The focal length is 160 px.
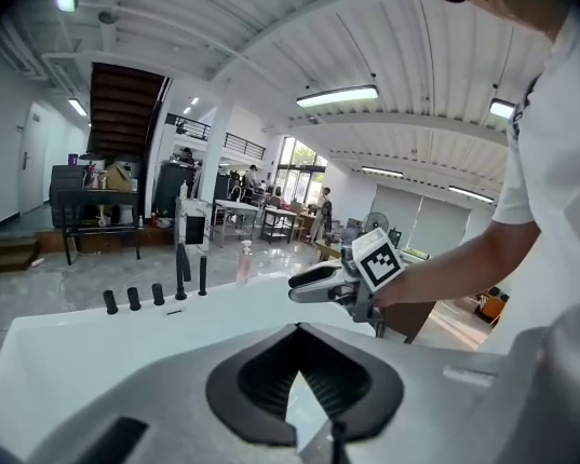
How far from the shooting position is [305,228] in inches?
187.49

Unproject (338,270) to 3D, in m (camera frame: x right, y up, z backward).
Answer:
(0.089, -0.069, -0.284)

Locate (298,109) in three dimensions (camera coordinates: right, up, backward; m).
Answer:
(0.162, 2.443, -2.872)

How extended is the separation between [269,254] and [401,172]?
4.082 metres

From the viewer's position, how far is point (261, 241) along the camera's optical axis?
3.820 meters

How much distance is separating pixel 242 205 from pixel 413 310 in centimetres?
312.7

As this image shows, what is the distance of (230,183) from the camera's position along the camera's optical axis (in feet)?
10.942

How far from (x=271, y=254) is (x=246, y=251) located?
2.373 metres

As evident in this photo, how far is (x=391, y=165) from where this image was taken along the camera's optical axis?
13.453 feet

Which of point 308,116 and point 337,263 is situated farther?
point 308,116

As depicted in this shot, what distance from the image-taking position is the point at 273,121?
3158 millimetres

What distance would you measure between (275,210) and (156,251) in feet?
8.081

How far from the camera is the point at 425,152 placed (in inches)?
109.17

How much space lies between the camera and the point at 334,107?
251.4cm

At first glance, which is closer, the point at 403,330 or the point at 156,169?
the point at 403,330

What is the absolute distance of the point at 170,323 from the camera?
21.48 inches

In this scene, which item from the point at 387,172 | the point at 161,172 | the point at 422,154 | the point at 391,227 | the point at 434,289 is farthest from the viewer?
the point at 391,227

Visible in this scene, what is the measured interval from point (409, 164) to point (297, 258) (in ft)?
12.284

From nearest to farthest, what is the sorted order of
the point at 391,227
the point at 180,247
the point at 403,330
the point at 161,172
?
the point at 180,247 < the point at 403,330 < the point at 161,172 < the point at 391,227

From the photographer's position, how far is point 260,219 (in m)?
4.372

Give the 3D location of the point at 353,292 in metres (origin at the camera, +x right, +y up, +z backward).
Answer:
(0.105, -0.099, -0.245)

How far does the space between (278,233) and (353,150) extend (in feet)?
10.330

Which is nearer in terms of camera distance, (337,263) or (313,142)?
(337,263)
